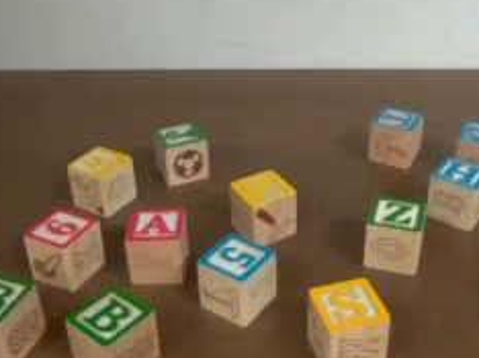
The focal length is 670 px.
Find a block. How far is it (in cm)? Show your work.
Position in the image: (156, 224)
Opposite edges: (157, 207), (157, 283)
Size in pixels = 283 - 207 = 76 px
Actual size ≈ 4.1 cm
Depth = focal length × actual size / size in pixels = 670 × 4.1 / 76 = 36.1 cm
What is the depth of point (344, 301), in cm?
30.8
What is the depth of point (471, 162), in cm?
44.0
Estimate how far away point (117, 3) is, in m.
0.591
